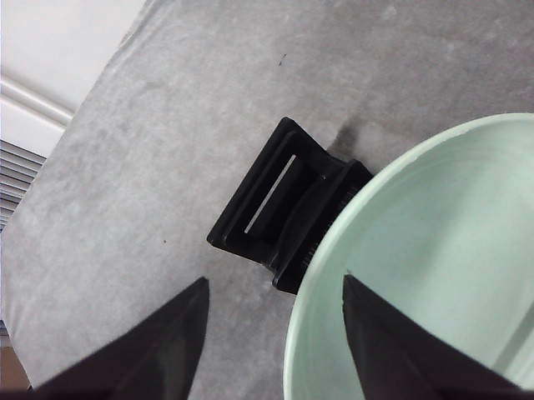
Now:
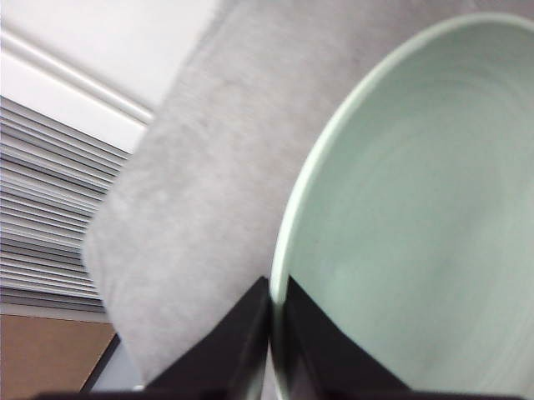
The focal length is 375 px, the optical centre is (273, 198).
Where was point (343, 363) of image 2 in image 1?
on the gripper
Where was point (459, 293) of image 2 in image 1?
hidden
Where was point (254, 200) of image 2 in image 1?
[175, 210]
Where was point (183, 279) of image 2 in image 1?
[94, 300]
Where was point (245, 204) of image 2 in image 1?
[165, 215]
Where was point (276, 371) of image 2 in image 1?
on the gripper
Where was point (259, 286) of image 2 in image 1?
on the gripper
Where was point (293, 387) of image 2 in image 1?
on the gripper
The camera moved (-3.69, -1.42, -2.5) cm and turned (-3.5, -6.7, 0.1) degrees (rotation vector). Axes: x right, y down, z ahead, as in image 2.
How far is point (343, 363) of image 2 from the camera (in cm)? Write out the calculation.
In image 1: it moves with the camera, so can't triangulate
Estimated depth ≈ 7.3 cm
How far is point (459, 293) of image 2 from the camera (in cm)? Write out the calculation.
In image 1: hidden, so can't triangulate
Estimated depth ≈ 18.4 cm
